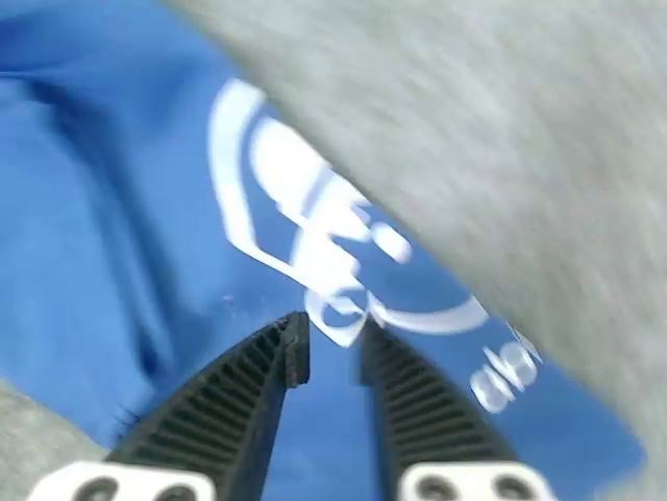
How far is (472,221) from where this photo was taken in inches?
7.72

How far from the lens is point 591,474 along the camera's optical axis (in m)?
0.216

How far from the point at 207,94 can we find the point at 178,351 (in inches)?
3.81

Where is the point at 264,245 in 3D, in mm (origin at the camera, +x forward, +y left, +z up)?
(186, 31, 2)

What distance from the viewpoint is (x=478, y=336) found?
8.02 inches

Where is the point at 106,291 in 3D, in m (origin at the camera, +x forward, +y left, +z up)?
(0.181, 0.091, -0.016)

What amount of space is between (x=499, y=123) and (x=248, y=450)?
0.158m

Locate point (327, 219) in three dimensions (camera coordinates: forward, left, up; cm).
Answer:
(18.6, 0.6, 1.2)

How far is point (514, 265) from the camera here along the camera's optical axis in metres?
0.202

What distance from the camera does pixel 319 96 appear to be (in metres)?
0.178

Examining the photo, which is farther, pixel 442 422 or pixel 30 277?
pixel 30 277

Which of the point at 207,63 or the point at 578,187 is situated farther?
the point at 578,187

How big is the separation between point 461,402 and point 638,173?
0.523ft

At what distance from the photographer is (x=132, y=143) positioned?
6.82 inches

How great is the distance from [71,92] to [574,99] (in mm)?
192

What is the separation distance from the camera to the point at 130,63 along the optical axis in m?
0.168

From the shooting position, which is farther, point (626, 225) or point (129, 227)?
point (626, 225)

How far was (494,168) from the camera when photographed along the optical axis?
0.193 m

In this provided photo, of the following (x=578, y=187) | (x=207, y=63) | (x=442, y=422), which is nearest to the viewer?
(x=442, y=422)

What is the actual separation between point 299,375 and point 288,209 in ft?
0.256

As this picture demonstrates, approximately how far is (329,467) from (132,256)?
123mm

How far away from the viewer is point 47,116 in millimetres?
166

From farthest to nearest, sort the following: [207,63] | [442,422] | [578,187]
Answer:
[578,187]
[207,63]
[442,422]
